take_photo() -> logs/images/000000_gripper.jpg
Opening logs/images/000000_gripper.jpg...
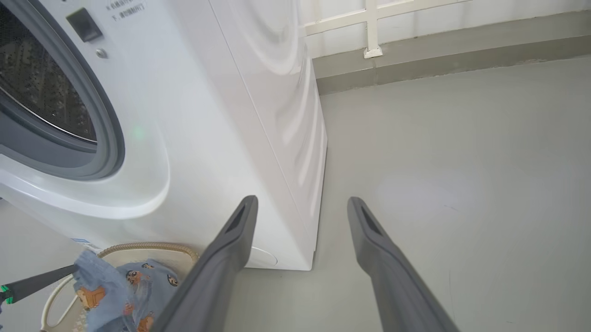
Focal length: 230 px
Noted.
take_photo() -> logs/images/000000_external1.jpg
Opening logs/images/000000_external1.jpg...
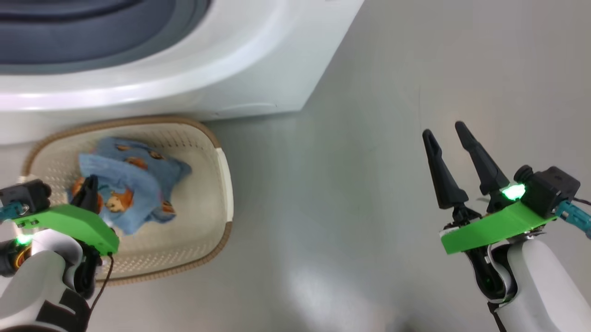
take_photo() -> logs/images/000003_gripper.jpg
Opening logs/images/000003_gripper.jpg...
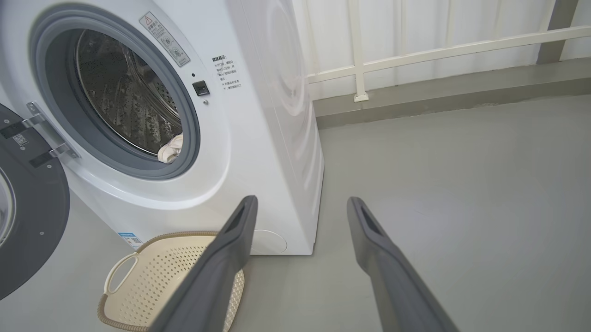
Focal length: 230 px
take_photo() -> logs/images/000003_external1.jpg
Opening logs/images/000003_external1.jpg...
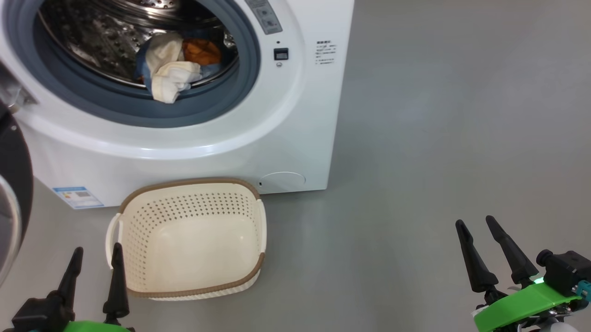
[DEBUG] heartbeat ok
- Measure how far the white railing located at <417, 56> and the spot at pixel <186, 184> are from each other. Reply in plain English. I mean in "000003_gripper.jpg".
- I get 1027 millimeters.
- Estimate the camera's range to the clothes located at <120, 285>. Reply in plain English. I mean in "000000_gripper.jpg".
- Its depth is about 327 millimeters.
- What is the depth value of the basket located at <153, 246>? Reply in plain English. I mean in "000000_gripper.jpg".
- Around 418 millimeters.
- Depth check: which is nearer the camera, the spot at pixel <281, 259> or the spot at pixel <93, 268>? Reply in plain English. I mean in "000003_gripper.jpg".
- Pretty sure it's the spot at pixel <281, 259>.
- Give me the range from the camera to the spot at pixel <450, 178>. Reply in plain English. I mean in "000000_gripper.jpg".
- It's 485 millimeters away.
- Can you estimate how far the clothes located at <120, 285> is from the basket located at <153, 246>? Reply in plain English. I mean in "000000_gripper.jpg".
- About 95 millimeters apart.
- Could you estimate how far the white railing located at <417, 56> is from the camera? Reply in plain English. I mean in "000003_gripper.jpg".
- Somewhere near 953 millimeters.
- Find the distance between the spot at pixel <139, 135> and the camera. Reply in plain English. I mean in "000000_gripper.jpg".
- Approximately 252 millimeters.
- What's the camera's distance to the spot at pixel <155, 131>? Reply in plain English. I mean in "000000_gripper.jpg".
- 231 millimeters from the camera.
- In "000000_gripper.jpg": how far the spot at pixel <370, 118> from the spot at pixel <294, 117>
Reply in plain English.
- I get 439 millimeters.
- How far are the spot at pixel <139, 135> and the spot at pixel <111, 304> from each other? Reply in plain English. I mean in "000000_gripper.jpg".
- About 265 millimeters.
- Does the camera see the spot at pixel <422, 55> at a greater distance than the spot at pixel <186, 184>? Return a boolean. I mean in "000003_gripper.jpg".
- True
